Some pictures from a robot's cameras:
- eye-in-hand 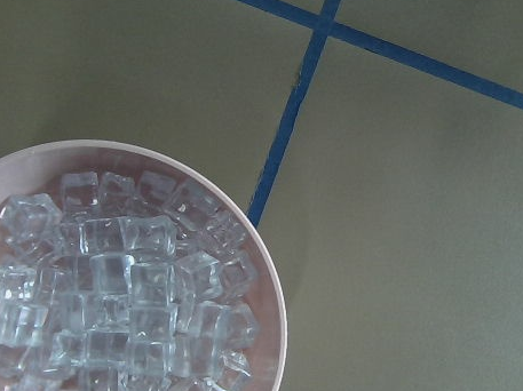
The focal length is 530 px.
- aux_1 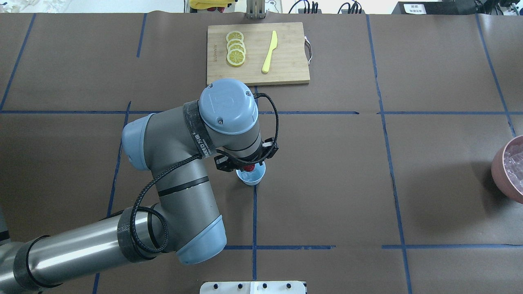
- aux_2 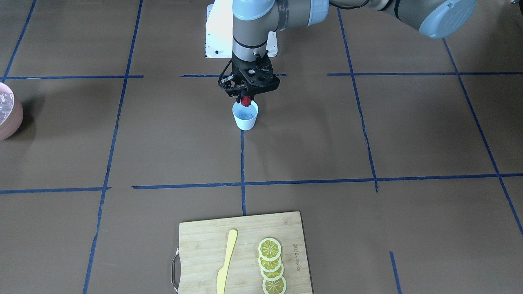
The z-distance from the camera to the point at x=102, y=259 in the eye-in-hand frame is 31.4cm.
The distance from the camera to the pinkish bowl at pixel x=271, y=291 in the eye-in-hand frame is 28.5cm.
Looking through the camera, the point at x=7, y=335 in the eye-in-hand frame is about 31.6cm away.
